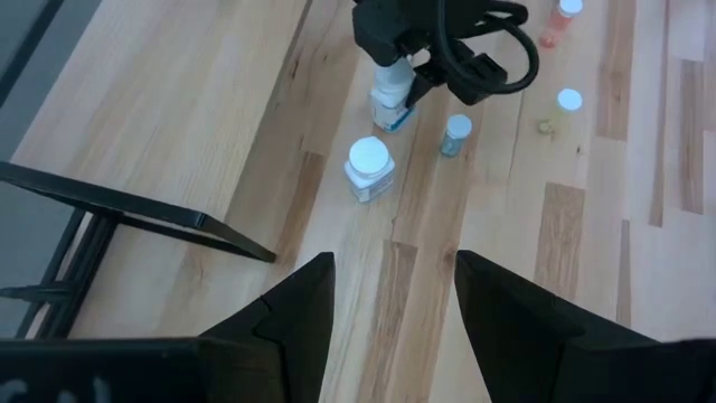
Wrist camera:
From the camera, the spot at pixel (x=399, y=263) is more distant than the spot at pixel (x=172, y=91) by 100 mm.
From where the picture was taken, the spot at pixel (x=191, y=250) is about 427 mm away.
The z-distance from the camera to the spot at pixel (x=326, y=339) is 89 mm.
